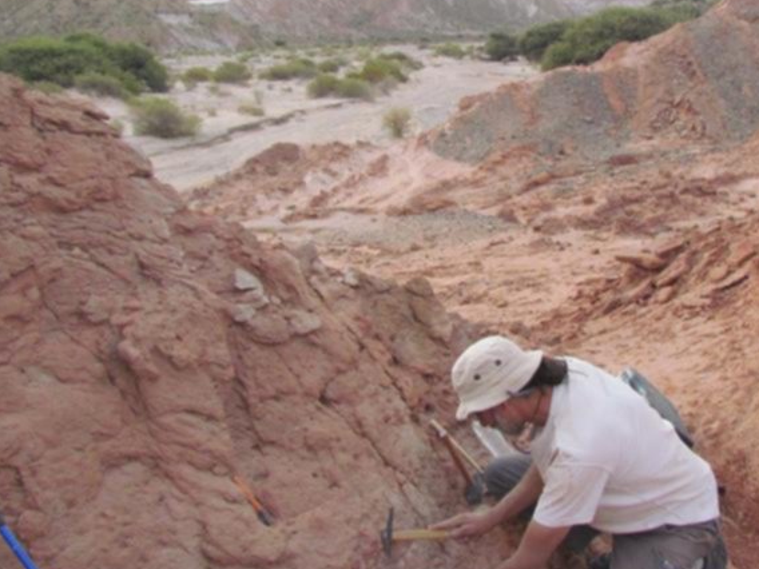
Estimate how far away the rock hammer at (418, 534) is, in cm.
271.1
